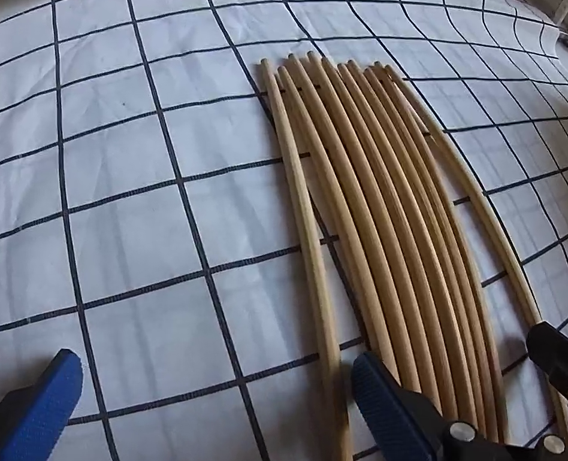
Which has the lower depth value, the point at <523, 159> or the chopsticks at <386, 224>?
Answer:
The chopsticks at <386, 224>.
What's the spatial distance between the point at <523, 159> and the point at <381, 300>?
Answer:
About 14.4 centimetres.
If I'm looking through this camera, how far away is the point at <286, 351>?
Answer:
About 11.8 centimetres.
hey which is further back, the point at <381, 300> or the point at <439, 152>
Answer:
The point at <439, 152>.
Quick check: how far is the chopsticks at <386, 224> from the checked cloth at <99, 188>?
Answer:
About 11.4 centimetres.
Does the checked cloth at <99, 188> sit beyond the 5 centimetres mark from the camera?
Answer:
Yes.
Where along the depth axis is the point at <301, 29>, counting from the camera?
Answer:
About 19.6 centimetres.
Guess how far the point at <160, 154> is from the lens.
Answer:
About 14.2 centimetres.
